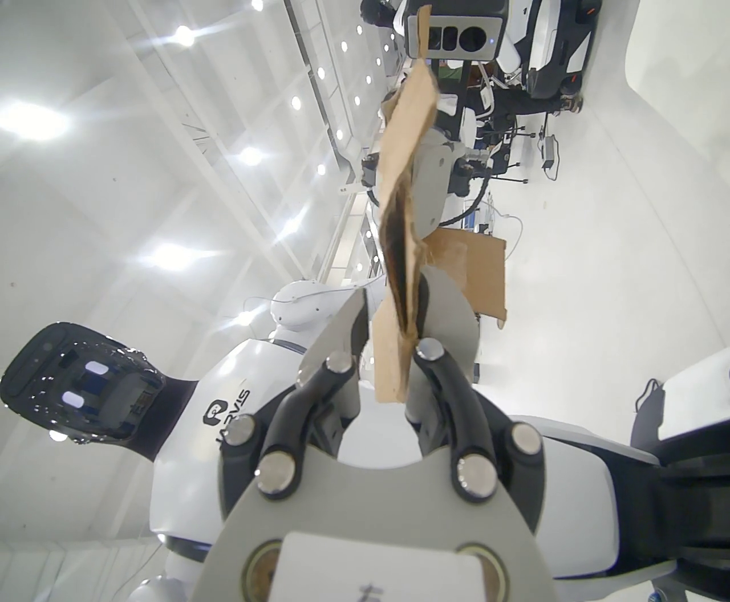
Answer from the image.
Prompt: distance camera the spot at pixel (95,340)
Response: The range from the camera to the spot at pixel (95,340) is 41.2 centimeters.

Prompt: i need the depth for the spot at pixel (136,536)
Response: The distance between the lens and the spot at pixel (136,536) is 356.1 centimeters.

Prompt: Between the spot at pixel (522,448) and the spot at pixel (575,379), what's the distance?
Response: The distance of the spot at pixel (522,448) from the spot at pixel (575,379) is about 230.2 centimeters.

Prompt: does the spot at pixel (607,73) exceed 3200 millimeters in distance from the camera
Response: Nope.

